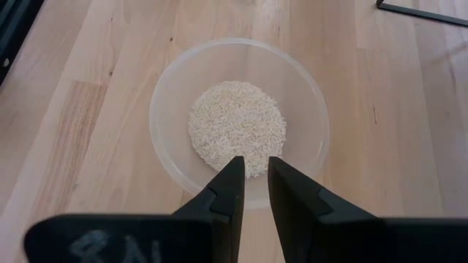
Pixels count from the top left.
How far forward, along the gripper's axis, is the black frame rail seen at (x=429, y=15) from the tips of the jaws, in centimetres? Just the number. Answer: 29.2
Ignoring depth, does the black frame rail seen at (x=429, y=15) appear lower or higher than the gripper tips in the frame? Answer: higher
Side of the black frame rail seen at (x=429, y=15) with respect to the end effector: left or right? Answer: right
